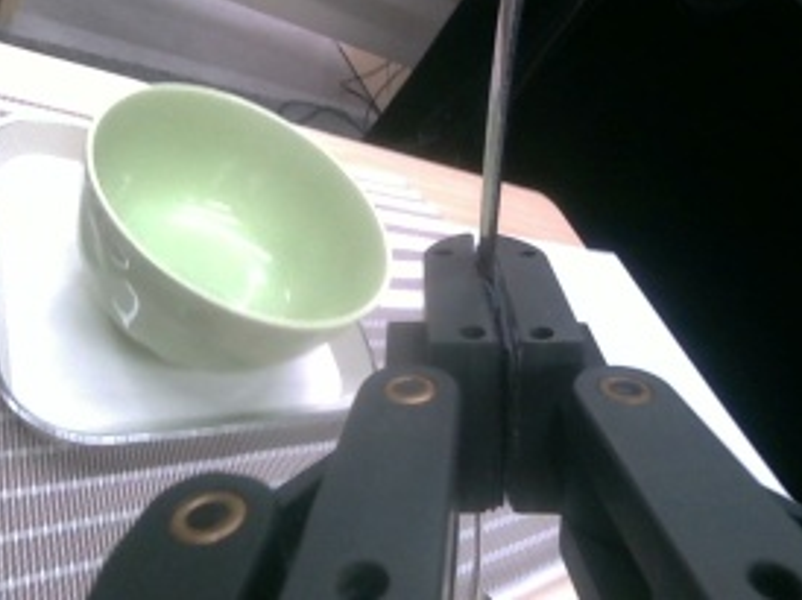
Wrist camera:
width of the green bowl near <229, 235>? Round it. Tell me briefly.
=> The green bowl near <229, 235>: about 5 inches.
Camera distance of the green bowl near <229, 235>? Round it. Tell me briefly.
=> Estimated at 12 inches.
